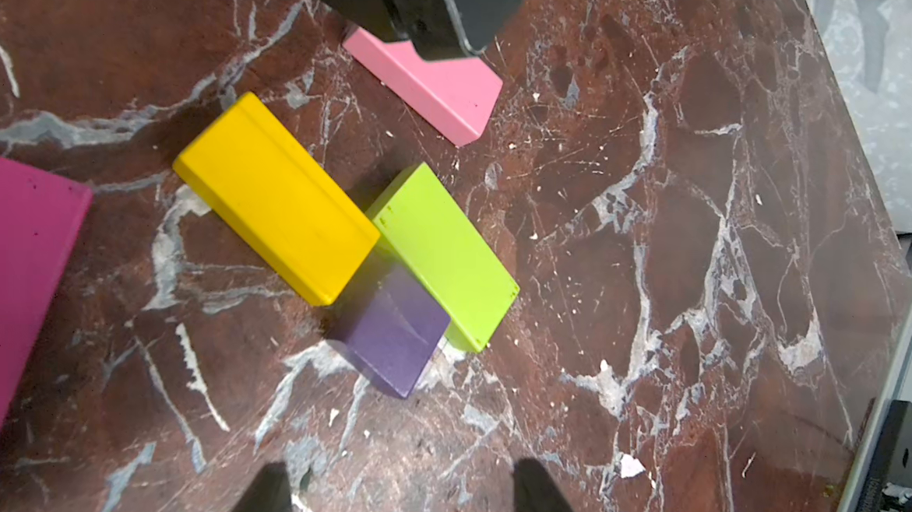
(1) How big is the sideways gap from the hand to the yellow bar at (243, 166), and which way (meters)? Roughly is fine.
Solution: Compared with the fingertips, the yellow bar at (243, 166) sits off to the side by 0.05 metres to the left.
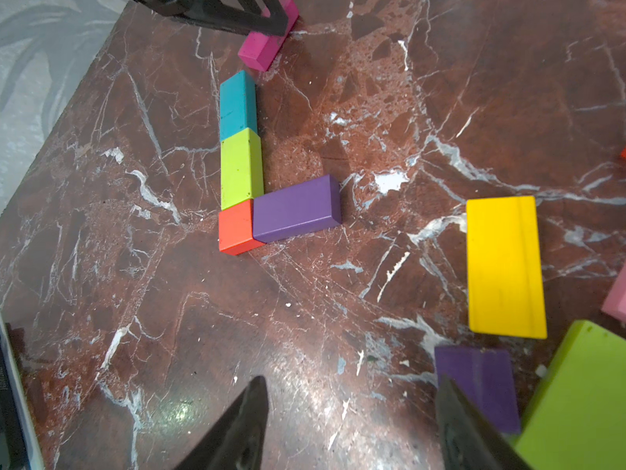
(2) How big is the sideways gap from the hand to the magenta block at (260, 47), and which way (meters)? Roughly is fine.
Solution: Compared with the fingertips, the magenta block at (260, 47) sits off to the side by 0.08 metres to the left.
